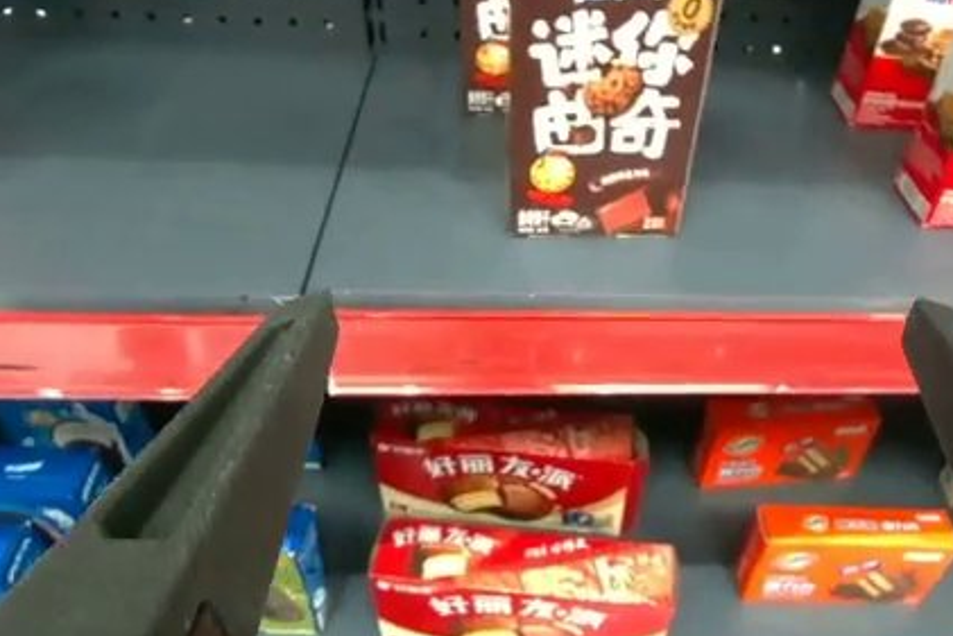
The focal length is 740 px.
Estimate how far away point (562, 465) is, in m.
0.676
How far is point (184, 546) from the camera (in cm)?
7.4
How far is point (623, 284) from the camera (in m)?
0.362
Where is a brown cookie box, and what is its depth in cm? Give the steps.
Pixel: (594, 80)
Opposite edges: (511, 82), (705, 86)
Size in pixels = √((705 − 511)² + (86 − 82)²) = 194 px
True size ≈ 9.2 cm
Depth = focal length × true size / size in pixels = 740 × 9.2 / 194 = 35.1 cm
